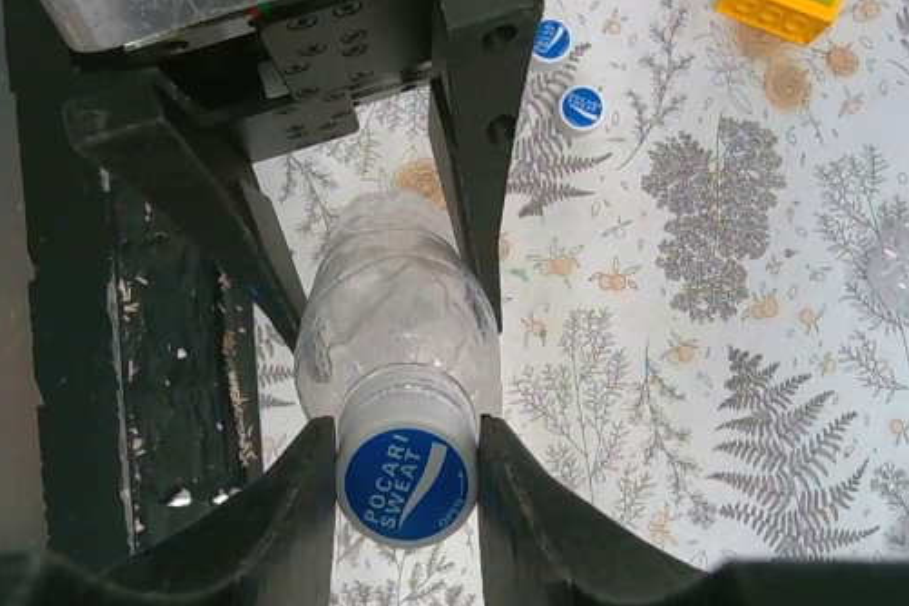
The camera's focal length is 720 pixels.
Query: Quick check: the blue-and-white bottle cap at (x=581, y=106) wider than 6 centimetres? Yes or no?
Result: No
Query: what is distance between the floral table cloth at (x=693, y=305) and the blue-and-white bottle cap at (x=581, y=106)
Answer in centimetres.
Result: 14.2 centimetres
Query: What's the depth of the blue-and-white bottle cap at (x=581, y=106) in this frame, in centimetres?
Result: 43.6 centimetres
